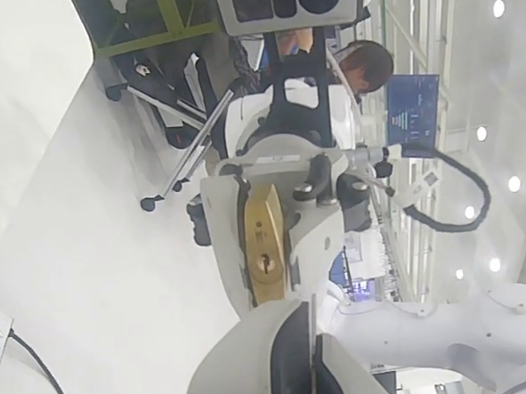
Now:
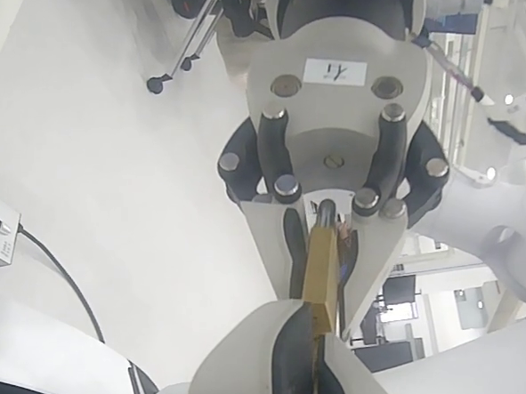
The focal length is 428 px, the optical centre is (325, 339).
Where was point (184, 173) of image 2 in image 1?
[172, 281]
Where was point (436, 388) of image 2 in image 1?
out of view
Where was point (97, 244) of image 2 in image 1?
[84, 347]
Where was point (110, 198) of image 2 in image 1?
[100, 305]
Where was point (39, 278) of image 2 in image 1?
[24, 381]
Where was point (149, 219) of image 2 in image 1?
[136, 323]
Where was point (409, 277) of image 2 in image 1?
[390, 373]
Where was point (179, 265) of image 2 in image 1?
[163, 367]
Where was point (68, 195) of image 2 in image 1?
[60, 302]
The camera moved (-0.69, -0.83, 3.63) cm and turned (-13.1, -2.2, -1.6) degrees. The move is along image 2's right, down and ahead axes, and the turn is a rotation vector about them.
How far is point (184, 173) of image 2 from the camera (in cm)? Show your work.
Same point in image 1: (172, 281)
Lens distortion: small
Without the rotation = (172, 281) rotated by (13.1, 2.2, 1.6) degrees = (185, 173)
Shift in x = 185 - 184 = 1 px, too small to triangulate
Depth by eye: about 202.0 cm
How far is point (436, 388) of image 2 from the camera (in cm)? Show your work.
Same point in image 1: out of view, so can't triangulate
Depth by eye: about 38.3 cm
